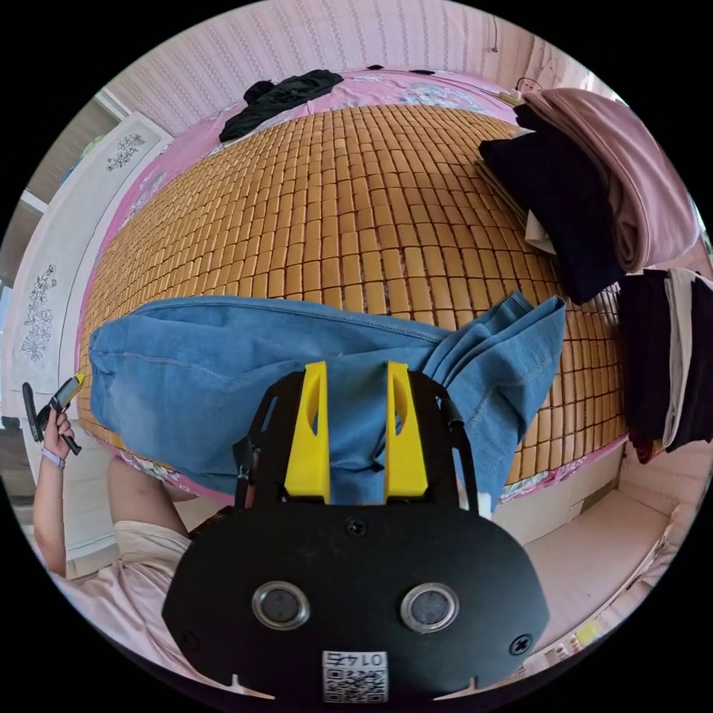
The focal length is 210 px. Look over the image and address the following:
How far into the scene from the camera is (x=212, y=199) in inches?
11.17

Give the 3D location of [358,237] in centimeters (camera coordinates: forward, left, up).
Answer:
(22.7, 0.0, 15.3)

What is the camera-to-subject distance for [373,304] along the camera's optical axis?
0.693ft

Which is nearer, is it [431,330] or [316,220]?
[431,330]

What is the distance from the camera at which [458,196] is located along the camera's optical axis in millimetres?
218

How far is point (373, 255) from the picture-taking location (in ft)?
0.712

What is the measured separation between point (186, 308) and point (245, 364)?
14.4 cm

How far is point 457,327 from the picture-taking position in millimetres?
198

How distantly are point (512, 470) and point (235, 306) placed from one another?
14.82 inches

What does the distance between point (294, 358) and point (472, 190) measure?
1.126 ft

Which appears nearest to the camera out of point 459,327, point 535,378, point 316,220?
point 535,378

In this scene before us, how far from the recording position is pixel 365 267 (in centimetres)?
21.7

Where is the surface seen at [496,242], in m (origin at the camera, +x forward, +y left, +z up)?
(0.200, -0.173, 0.151)

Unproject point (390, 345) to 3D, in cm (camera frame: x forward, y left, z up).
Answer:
(19.5, -3.0, 1.7)

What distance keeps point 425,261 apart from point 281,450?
0.741 feet

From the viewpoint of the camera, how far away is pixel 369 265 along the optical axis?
217mm

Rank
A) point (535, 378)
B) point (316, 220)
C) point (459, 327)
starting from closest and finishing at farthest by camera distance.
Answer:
point (535, 378), point (459, 327), point (316, 220)

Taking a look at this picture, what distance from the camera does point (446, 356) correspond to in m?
0.178

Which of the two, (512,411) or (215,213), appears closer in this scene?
(512,411)

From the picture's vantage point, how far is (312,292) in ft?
0.734

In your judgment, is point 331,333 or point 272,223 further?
point 272,223

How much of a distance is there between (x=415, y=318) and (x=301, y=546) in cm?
20.1

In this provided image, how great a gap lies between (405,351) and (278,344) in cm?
12.9
